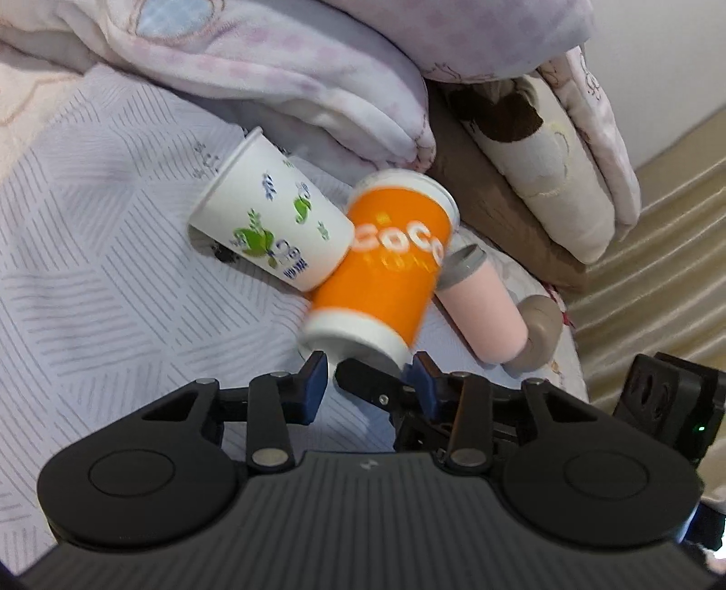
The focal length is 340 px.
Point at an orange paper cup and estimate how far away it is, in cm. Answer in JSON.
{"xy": [386, 272], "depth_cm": 18.4}
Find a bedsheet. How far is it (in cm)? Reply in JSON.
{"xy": [114, 295], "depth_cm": 12.8}
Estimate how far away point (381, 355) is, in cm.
16.8
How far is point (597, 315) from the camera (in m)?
1.007
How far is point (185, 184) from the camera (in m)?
0.184
